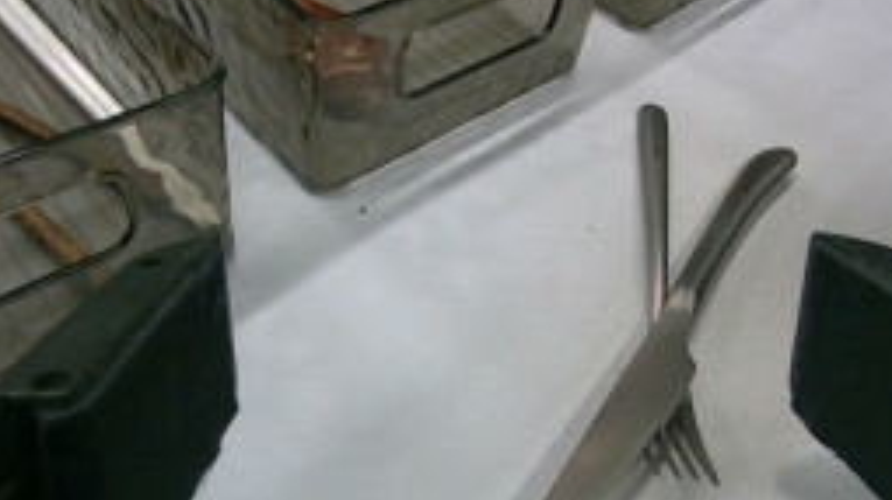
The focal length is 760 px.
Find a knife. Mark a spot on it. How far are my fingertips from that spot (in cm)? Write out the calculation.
Where the fingertips would meet: at (518, 274), depth ≈ 11.4 cm
Knife: at (652, 389), depth ≈ 22.8 cm
Ahead = object depth − fingertip depth = 22.8 − 11.4 = 11.4 cm
Right of the fingertips ≈ 5.0 cm
Down from the fingertips ≈ 4.2 cm
Distance = √(ahead² + right² + down²) = √(11.4² + 5.0² + 4.2²) = 13.1 cm
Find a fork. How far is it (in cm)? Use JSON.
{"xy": [673, 445], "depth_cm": 23.0}
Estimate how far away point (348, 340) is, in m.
0.24
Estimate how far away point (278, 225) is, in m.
0.27
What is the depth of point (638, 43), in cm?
38.0
